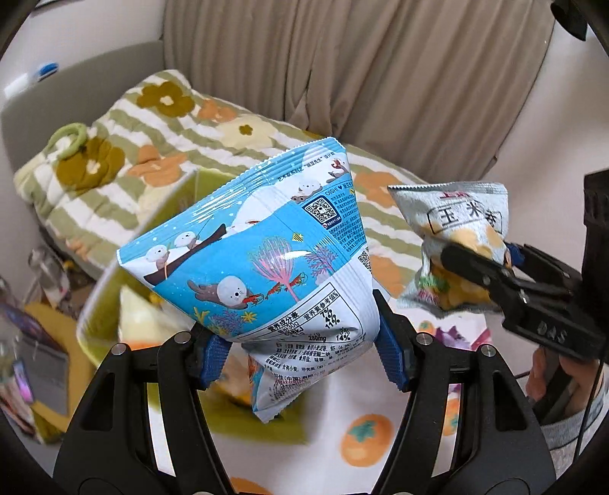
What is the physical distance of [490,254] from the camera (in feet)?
0.41

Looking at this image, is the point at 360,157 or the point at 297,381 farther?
the point at 360,157

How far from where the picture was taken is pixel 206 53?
3.199ft

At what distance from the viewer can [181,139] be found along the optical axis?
82.9 cm

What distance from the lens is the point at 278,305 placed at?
0.08 meters

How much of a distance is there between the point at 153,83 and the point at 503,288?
53.73 inches

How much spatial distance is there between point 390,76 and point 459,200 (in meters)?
1.17

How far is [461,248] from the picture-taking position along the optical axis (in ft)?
0.42

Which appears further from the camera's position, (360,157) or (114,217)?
(360,157)

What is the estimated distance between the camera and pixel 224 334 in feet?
0.26

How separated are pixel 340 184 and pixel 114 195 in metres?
0.80

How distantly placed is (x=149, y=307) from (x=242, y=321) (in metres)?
0.21

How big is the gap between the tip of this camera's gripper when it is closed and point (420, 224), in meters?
0.10

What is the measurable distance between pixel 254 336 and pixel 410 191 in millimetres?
156

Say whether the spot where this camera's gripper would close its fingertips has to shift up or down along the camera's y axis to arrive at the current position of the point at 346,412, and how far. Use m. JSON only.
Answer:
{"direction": "down", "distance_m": 0.223}

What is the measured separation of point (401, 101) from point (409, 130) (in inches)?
7.22

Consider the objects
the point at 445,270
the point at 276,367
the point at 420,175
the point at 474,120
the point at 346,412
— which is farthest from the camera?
the point at 420,175

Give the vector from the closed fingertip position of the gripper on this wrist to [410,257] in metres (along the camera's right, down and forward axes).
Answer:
(0.378, 0.045, 0.654)

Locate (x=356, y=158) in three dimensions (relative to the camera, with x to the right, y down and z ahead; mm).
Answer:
(253, -377, 1093)

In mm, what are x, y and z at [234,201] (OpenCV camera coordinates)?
(-25, -12, 80)

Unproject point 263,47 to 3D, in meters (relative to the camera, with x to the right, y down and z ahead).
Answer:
(-0.227, -1.025, 0.969)

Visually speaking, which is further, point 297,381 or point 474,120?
point 474,120

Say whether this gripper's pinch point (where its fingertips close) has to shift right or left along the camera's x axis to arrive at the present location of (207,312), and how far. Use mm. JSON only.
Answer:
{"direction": "left", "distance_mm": 33}

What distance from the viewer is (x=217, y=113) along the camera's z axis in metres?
1.03

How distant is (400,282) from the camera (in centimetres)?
69.4

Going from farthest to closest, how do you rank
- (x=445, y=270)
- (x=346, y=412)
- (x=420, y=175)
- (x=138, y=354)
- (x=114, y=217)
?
1. (x=420, y=175)
2. (x=114, y=217)
3. (x=346, y=412)
4. (x=445, y=270)
5. (x=138, y=354)

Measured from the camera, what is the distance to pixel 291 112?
1195 millimetres
